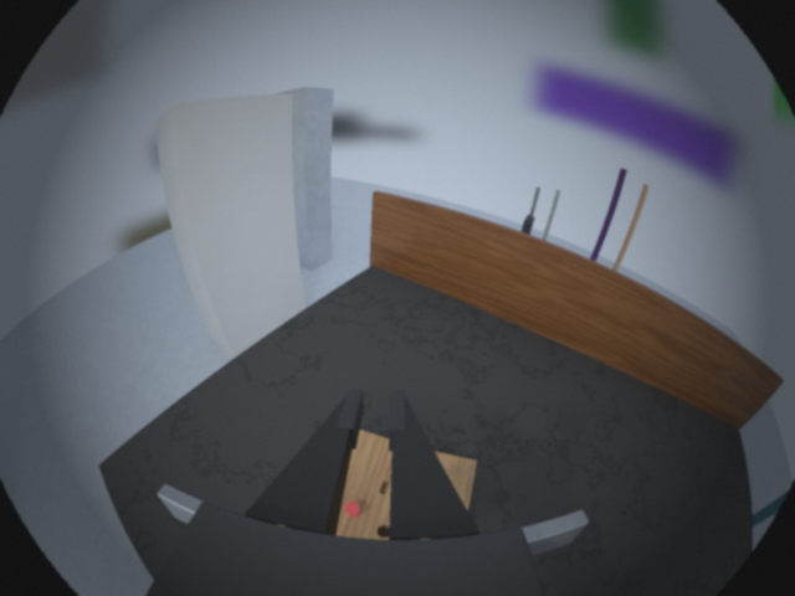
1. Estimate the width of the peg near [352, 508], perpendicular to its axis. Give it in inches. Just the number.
0.6
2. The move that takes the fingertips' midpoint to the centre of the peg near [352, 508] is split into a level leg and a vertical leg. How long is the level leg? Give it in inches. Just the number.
1.3
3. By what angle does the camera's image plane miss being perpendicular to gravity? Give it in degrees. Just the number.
54
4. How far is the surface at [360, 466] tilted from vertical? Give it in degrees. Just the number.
90
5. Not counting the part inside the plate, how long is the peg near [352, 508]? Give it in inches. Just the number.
0.8
